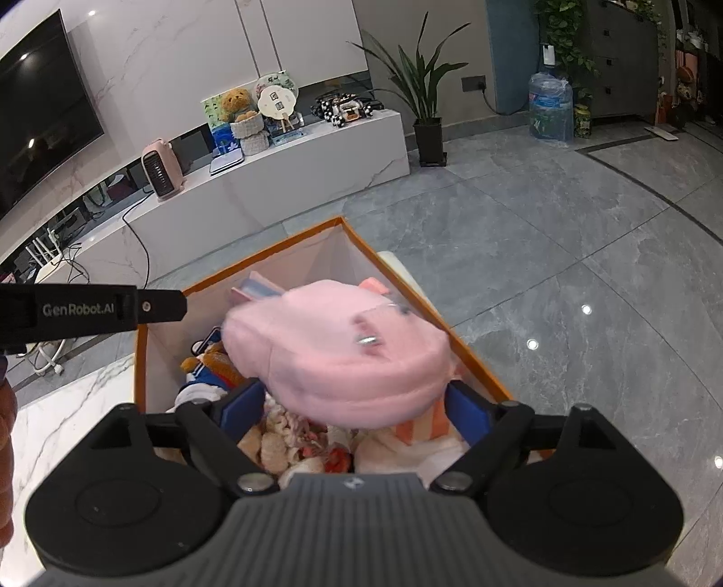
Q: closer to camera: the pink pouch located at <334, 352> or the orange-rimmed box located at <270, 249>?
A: the pink pouch
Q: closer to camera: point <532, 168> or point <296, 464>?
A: point <296, 464>
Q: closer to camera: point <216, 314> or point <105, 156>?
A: point <216, 314>
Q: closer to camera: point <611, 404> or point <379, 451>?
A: point <379, 451>
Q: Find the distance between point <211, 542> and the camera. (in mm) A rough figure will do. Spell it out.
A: forty-one millimetres
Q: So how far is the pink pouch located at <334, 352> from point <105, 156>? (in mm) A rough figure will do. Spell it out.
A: one thousand six hundred sixty-eight millimetres
